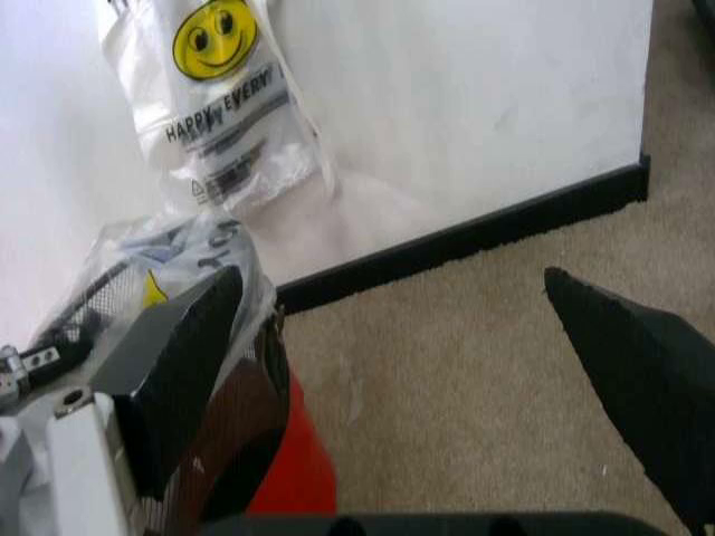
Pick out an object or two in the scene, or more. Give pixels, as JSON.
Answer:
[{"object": "trash bin", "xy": [260, 415]}]

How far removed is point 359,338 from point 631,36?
46.8 cm

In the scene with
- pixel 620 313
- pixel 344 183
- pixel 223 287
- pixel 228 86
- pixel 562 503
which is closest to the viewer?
pixel 620 313

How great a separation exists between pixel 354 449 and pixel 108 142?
1.621ft

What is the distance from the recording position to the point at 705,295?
412mm

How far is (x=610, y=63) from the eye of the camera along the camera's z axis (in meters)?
0.452

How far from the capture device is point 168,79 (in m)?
0.446

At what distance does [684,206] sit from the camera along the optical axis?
49.6 cm

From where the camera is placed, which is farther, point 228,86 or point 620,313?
point 228,86

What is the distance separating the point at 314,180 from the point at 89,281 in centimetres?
29.9

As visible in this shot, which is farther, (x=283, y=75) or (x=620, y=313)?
(x=283, y=75)

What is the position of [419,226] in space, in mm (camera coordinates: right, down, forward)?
(105, -52, 580)

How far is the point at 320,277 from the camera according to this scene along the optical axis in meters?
0.635

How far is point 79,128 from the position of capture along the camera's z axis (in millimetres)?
533

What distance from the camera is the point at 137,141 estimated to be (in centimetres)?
53.7

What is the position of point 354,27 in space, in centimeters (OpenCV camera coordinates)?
(0.1, -22.8, 45.2)

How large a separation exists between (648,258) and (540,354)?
18.0 centimetres

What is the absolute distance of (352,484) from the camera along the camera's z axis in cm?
44.5
